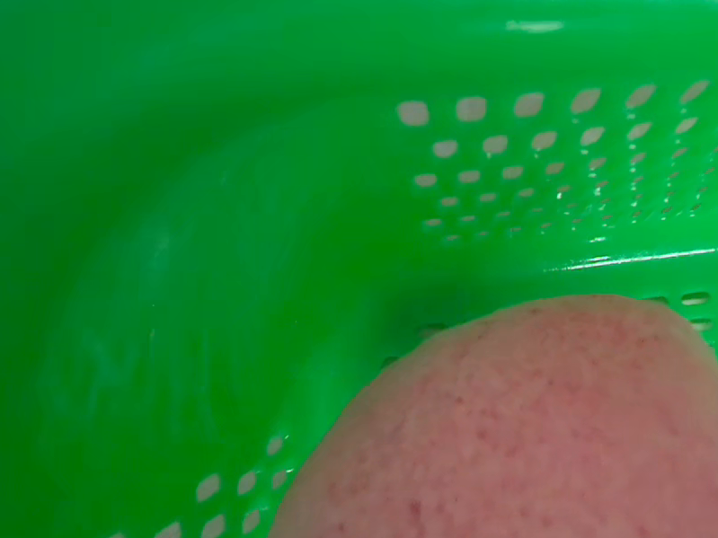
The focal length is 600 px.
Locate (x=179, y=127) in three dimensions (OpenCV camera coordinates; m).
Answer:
(-0.017, -0.013, 0.068)

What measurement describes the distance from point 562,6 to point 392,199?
0.174 feet

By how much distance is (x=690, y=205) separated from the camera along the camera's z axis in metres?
0.114

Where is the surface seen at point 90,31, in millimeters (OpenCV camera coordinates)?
(-22, -19, 61)

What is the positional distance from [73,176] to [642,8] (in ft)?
0.190

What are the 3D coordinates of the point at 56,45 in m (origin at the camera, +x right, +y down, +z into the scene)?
(-0.025, -0.018, 0.062)

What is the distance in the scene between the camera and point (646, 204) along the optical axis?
0.111 meters

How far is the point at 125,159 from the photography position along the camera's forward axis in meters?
0.070

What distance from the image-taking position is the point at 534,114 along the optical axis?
0.077m

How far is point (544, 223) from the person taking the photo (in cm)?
11.7

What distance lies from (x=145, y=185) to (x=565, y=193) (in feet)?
0.216

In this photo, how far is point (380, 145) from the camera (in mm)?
87

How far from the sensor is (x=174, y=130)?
0.068 m

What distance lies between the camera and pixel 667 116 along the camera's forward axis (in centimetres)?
7.7

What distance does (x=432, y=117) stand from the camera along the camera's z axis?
0.265 feet
